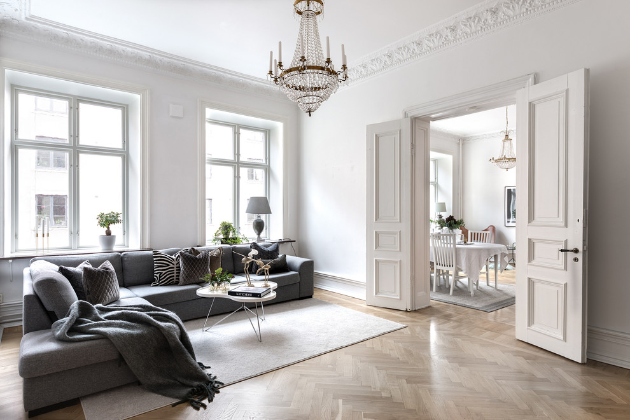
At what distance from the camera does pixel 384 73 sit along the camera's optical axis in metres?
4.98

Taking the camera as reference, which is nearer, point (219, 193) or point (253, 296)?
point (253, 296)

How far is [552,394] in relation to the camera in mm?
2488

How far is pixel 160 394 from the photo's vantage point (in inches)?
97.9

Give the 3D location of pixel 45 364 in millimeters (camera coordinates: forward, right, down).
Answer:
(2246, -1690, 968)

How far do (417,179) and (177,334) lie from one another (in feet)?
11.0

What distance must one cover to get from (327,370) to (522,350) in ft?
6.05

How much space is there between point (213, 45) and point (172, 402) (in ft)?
13.3

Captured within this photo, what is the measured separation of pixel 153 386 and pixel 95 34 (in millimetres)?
4027

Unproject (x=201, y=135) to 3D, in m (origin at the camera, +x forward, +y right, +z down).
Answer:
(5.37, -1.70, -1.11)

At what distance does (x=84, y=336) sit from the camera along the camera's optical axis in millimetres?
2447

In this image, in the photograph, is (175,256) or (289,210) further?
(289,210)

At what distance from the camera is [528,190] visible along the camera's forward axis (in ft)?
11.0

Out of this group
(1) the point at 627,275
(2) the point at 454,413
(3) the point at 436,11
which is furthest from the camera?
(3) the point at 436,11

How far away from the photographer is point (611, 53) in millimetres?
3035

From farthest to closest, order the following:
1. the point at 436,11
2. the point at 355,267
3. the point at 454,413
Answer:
the point at 355,267, the point at 436,11, the point at 454,413

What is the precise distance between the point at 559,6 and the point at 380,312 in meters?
3.72

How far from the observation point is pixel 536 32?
348 cm

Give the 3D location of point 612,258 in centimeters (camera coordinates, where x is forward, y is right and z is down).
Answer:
(305, 253, 41)

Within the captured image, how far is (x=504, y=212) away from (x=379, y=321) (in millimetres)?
5709

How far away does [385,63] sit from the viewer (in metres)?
4.87

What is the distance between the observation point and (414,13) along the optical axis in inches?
150

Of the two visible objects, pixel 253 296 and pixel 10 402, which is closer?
pixel 10 402
